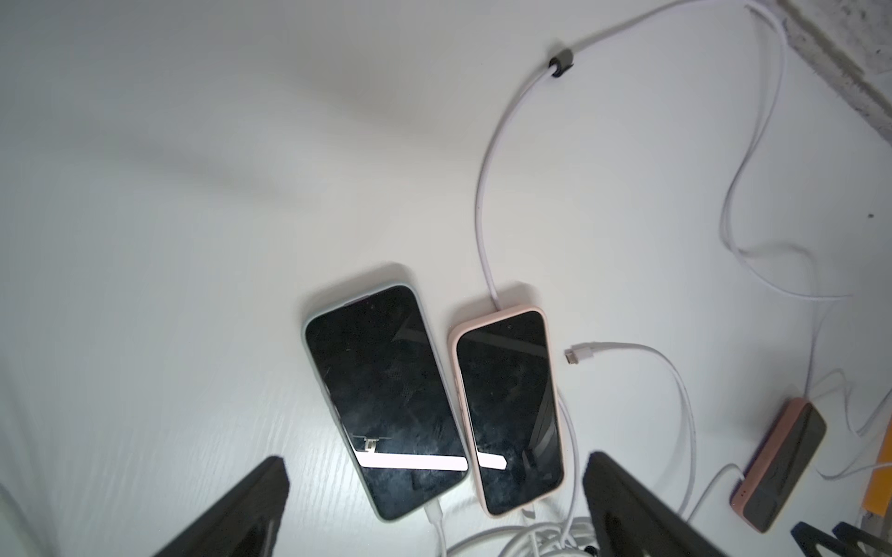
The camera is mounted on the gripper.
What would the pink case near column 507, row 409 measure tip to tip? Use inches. 6.1
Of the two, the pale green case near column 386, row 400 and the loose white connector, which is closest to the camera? pale green case
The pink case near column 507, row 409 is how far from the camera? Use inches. 9.3
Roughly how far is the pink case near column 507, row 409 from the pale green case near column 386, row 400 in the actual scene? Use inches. 3.6
